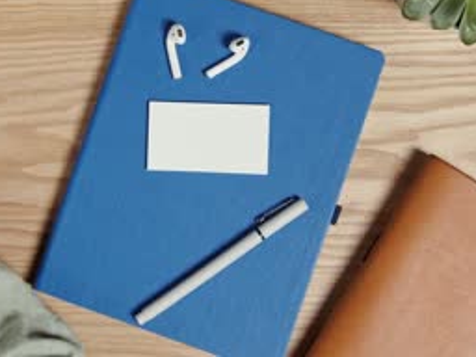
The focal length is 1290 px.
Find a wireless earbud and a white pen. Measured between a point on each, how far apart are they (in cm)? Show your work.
Wireless earbud: pixel (173, 51), depth ≈ 92.2 cm
White pen: pixel (225, 257), depth ≈ 91.2 cm
Gap in the image plane ≈ 15.0 cm
Depth gap = 92.2 − 91.2 = 1.0 cm
Distance = √(gap in the image plane² + depth gap²) = √(15.0² + 1.0²) = 15.0 cm
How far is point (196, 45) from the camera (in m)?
0.926
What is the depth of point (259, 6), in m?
0.930
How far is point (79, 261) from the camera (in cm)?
92.5
